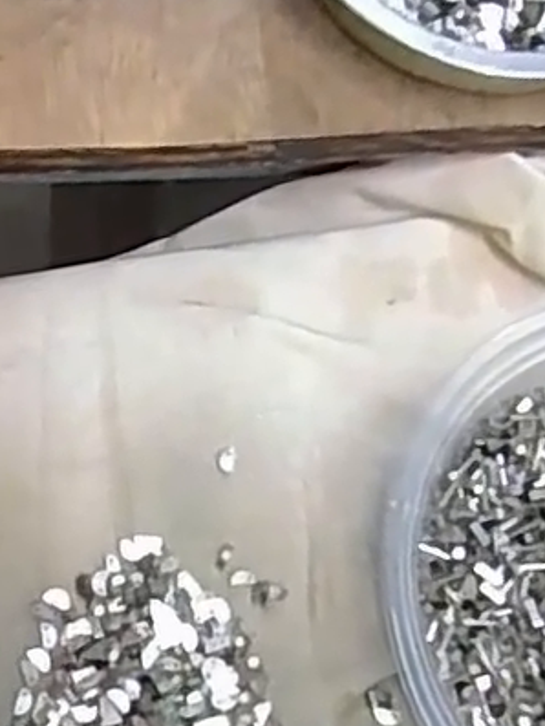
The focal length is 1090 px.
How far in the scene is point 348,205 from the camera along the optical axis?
1.095ft

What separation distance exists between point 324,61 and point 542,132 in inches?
2.52

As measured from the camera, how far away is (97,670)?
0.266m

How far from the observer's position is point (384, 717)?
275 mm

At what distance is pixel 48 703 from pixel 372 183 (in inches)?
6.85

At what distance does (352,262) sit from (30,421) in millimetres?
105

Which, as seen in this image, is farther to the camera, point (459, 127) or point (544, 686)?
point (459, 127)

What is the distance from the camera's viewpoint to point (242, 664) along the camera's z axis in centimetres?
27.3

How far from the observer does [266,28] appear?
11.83 inches

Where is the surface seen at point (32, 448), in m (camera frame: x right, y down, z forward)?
(-0.064, 0.023, 0.288)

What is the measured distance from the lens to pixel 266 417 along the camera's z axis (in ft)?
0.971

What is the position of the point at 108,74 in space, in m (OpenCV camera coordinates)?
(-0.045, -0.080, 0.295)

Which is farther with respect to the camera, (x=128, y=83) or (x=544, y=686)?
(x=128, y=83)

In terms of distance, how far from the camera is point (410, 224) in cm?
33.2

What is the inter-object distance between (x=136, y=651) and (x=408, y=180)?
0.516 feet

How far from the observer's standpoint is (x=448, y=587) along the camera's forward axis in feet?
0.841

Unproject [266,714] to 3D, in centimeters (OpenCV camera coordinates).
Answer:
(-0.2, 8.5, 27.1)

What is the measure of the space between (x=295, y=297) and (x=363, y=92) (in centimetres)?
6.0

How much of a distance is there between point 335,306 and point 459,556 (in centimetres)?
8.7

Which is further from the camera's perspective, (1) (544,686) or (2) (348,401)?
(2) (348,401)

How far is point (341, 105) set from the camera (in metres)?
0.299
